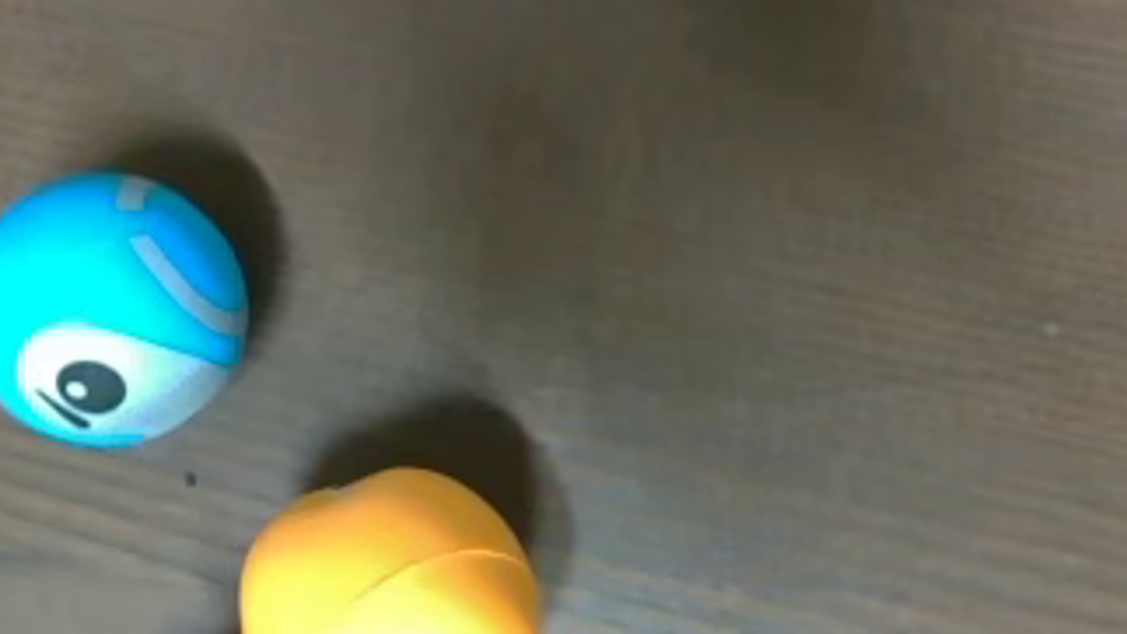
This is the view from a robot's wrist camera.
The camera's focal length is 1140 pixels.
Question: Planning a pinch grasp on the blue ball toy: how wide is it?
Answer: 5.7cm

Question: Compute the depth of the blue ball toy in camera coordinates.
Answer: 22.3cm

